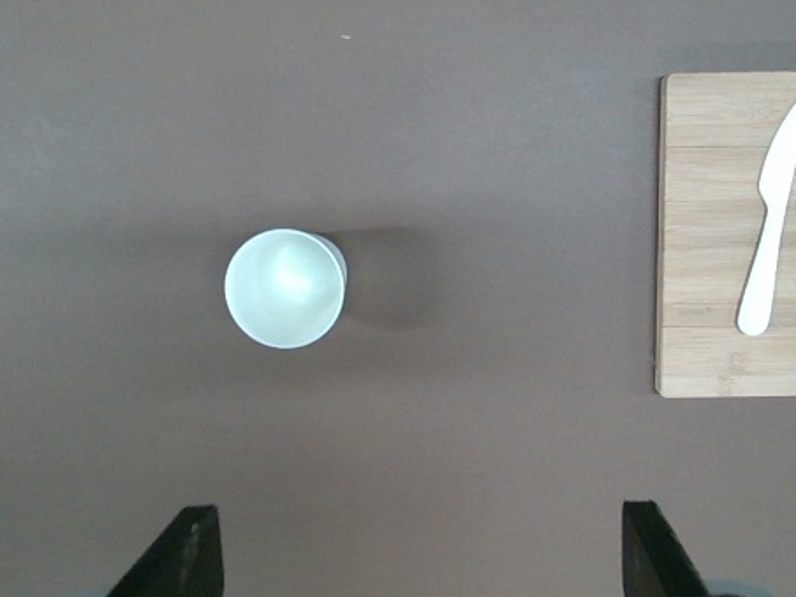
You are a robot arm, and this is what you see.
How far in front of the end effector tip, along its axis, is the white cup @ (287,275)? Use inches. 14 in
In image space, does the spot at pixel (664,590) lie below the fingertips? yes
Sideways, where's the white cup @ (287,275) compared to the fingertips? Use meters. 0.12 m to the left
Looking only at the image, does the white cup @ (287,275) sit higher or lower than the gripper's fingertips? higher
